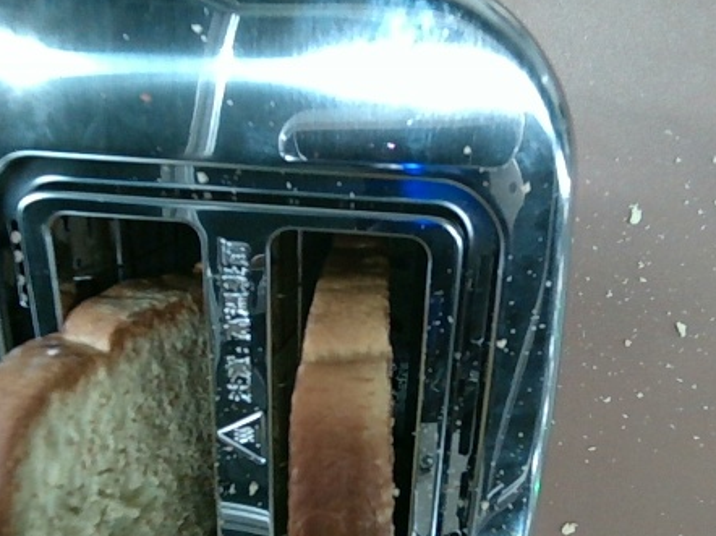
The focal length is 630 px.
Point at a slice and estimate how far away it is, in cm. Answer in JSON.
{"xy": [340, 436], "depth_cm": 11.5}
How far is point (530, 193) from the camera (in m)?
0.132
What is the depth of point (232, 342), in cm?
14.9
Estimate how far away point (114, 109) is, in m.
0.131
